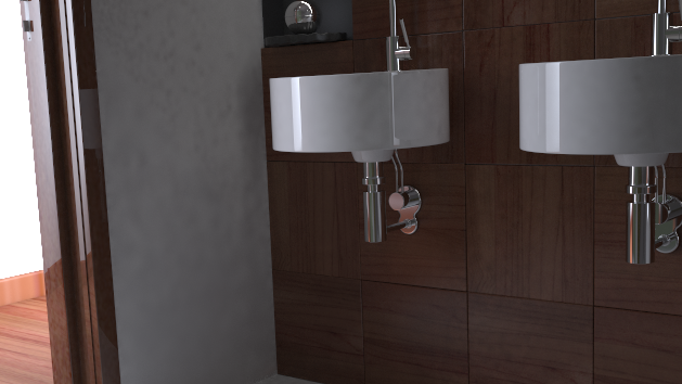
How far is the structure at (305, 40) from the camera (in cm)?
259.9
